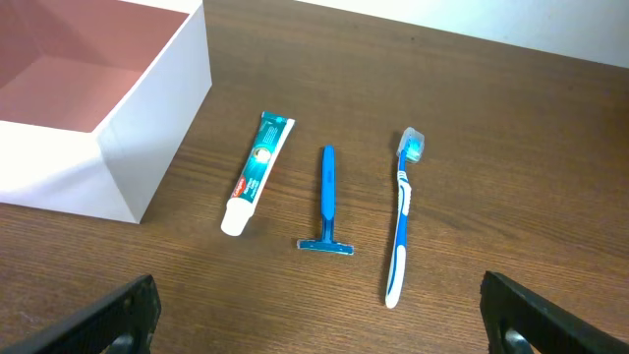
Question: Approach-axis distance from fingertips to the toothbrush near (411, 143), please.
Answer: Approx. 24 centimeters.

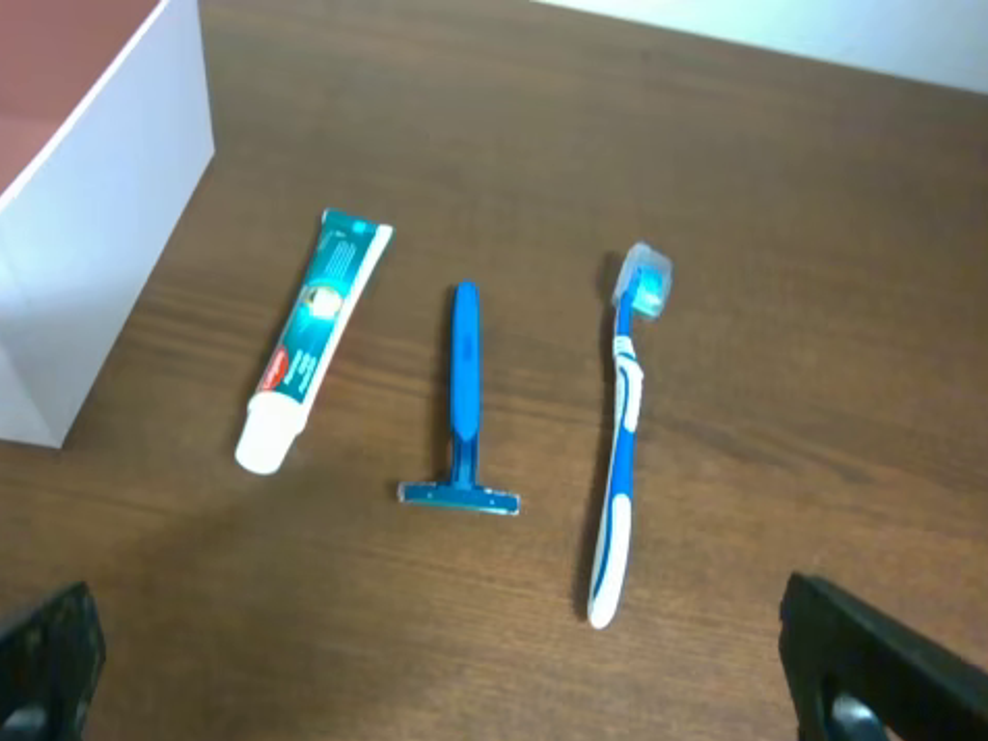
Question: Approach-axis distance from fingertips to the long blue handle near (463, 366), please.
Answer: Approx. 17 centimeters.

